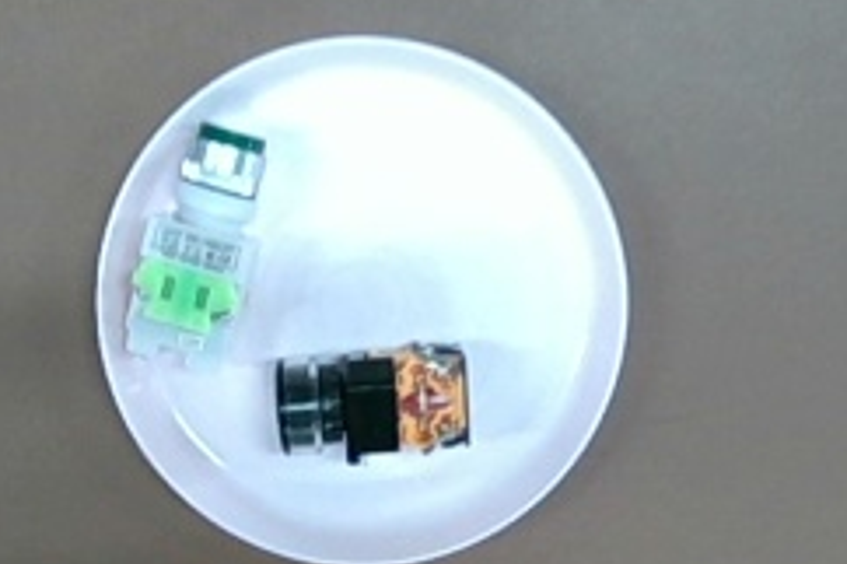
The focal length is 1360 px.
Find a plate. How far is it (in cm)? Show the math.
Location: (435, 208)
Endpoints: (96, 301), (628, 301)
Apparent span = 628 - 96 = 532 px
Real span ≈ 18.4 cm
Distance from the camera = focal length × real span / apparent span = 1360 × 18.4 / 532 = 47.0 cm
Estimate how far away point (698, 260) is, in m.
0.484
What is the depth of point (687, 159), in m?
0.476
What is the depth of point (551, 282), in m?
0.482
